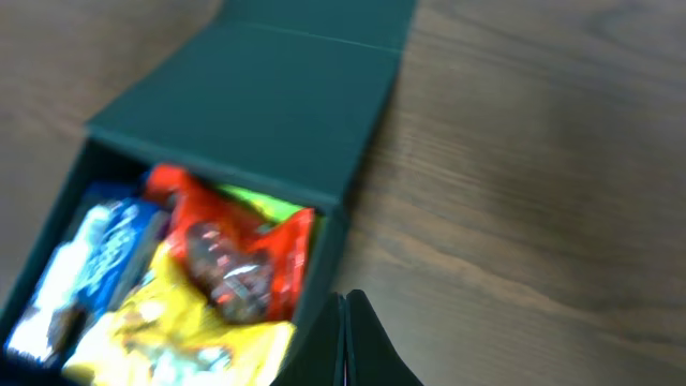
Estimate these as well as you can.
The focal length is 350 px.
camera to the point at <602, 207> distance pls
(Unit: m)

0.271

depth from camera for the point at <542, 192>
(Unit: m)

0.280

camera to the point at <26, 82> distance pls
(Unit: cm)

37.4

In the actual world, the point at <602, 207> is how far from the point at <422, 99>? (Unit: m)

0.168

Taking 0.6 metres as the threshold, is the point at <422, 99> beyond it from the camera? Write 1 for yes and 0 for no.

0

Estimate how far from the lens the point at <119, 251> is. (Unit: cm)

24.0

